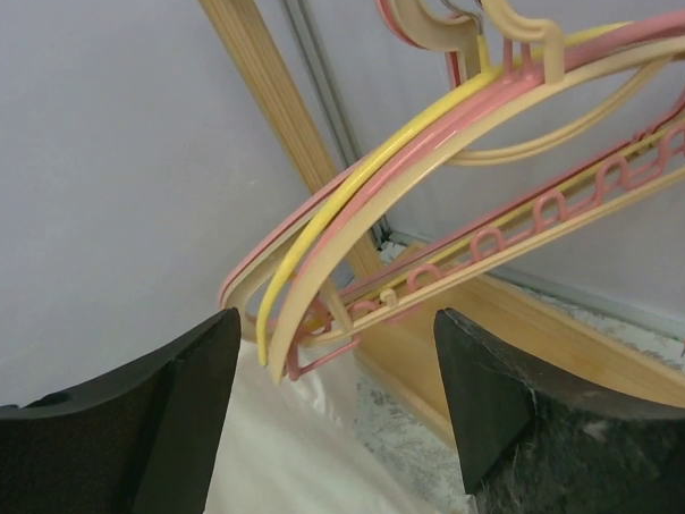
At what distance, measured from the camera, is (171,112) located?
1.889 ft

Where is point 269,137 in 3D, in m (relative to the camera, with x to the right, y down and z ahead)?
(-0.114, -0.185, 0.692)

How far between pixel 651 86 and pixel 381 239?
1.857 feet

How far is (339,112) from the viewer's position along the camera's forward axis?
29.35 inches

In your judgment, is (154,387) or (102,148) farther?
(102,148)

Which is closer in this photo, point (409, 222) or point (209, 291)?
point (209, 291)

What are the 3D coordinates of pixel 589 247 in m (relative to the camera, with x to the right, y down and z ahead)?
(0.353, -0.013, 0.634)

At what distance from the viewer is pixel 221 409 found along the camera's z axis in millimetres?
126

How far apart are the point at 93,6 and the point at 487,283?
63.1 cm

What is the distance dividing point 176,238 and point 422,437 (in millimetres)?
444

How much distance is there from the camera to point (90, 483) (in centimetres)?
6.2

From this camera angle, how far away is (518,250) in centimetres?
29.1

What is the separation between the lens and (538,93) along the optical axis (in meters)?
0.22

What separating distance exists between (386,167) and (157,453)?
0.654 ft

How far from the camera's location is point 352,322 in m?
0.28

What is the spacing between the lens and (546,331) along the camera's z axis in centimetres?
64.8

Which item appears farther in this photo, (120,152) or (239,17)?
(120,152)
